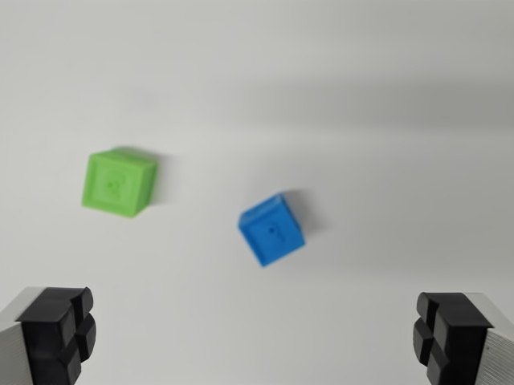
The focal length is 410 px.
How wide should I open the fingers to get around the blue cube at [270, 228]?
5.5 cm.
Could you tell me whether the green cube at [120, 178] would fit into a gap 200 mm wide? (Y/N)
Y.
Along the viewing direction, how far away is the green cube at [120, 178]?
41.6 cm.
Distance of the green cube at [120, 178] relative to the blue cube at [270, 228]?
16.1 cm.
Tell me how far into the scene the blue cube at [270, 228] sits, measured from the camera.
42.0 cm.
